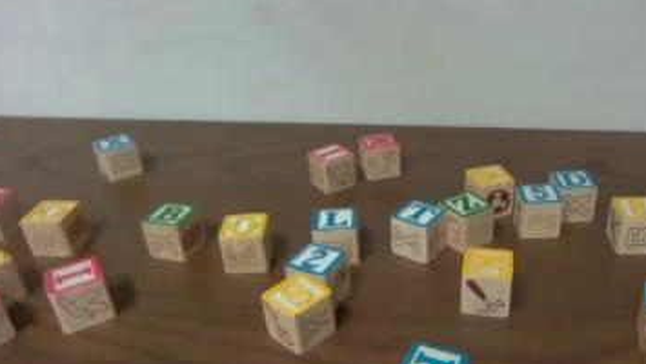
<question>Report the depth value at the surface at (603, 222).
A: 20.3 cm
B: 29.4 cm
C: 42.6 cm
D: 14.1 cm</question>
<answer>C</answer>
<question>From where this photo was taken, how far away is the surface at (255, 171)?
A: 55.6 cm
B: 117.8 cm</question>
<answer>A</answer>
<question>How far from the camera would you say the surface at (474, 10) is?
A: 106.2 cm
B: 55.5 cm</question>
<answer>B</answer>
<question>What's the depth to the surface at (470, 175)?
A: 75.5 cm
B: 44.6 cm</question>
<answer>B</answer>
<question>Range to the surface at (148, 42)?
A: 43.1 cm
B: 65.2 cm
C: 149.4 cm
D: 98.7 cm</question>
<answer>B</answer>
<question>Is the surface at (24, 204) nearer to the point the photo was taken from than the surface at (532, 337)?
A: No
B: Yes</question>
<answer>A</answer>
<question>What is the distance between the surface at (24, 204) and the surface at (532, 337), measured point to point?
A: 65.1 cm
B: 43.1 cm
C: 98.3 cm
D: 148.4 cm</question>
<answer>B</answer>
